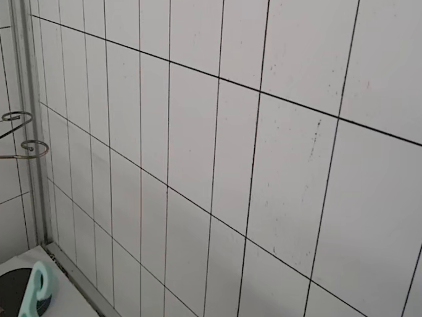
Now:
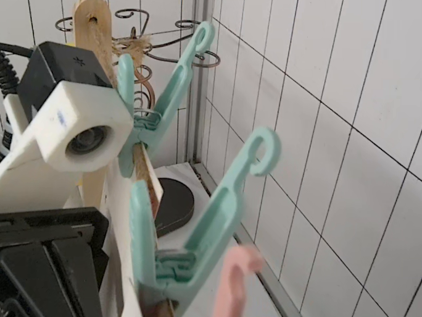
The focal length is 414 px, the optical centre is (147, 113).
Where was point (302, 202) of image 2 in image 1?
[145, 260]
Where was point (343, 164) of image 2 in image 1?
[168, 218]
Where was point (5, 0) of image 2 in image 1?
out of view
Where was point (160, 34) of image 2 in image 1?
out of view
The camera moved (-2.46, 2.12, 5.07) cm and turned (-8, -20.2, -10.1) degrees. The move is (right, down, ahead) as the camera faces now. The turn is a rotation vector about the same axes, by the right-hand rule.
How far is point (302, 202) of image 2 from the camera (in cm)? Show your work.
Same point in image 1: (145, 260)
Lens distortion: small, but non-square pixels can throw off triangulation
Depth by eye ≈ 58.0 cm
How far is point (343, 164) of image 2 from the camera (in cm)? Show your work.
Same point in image 1: (168, 218)
Lens distortion: small, but non-square pixels can throw off triangulation
Depth by eye ≈ 49.0 cm
